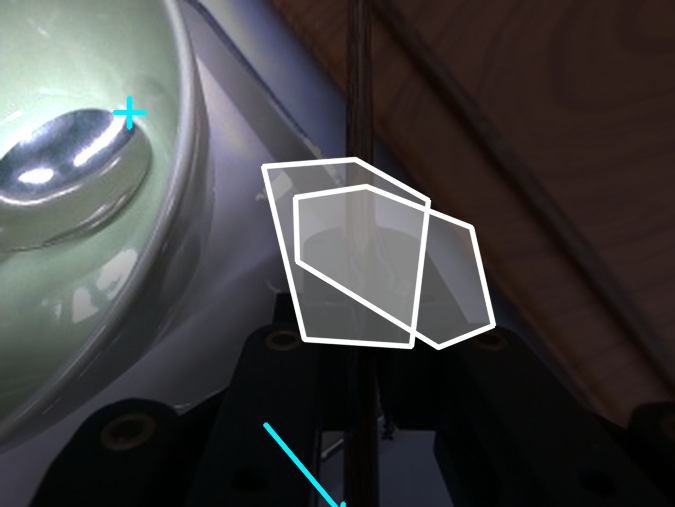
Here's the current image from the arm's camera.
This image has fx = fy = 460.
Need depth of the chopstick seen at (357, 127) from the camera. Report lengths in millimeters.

109 millimetres.

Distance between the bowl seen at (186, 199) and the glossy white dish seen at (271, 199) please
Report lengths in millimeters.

64 millimetres.

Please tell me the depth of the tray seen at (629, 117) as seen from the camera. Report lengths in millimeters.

132 millimetres.

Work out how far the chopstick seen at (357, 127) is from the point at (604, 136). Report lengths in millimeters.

74 millimetres.

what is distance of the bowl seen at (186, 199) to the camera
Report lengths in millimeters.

72 millimetres.

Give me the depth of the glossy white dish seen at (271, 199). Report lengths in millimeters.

135 millimetres.

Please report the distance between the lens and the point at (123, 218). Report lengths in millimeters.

126 millimetres.

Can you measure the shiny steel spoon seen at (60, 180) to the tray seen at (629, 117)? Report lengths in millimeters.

158 millimetres.

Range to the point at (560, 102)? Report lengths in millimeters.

134 millimetres.

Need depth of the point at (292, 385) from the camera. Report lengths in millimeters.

62 millimetres.

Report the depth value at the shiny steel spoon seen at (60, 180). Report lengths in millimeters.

117 millimetres.

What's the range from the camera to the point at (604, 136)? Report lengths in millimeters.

132 millimetres.

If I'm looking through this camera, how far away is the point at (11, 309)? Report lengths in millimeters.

125 millimetres.

